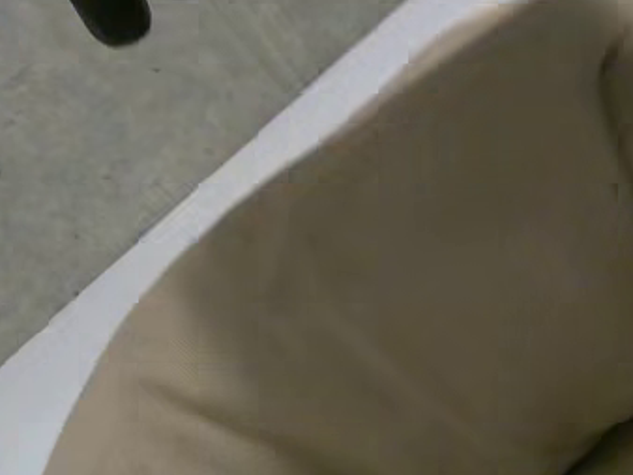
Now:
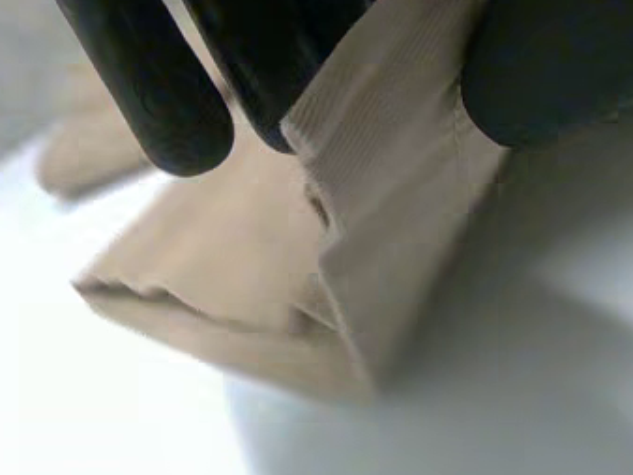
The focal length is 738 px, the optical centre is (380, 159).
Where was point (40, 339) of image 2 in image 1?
out of view
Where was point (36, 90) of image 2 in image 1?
[80, 230]
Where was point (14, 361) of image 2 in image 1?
out of view
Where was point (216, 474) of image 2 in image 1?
out of view
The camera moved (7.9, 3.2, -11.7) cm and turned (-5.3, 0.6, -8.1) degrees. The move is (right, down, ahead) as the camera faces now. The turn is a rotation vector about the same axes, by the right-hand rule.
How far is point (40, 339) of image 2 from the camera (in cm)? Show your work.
In image 1: out of view, so can't triangulate
Depth ≈ 29.3 cm
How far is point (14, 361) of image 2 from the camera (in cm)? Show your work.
In image 1: out of view, so can't triangulate
Depth ≈ 28.8 cm
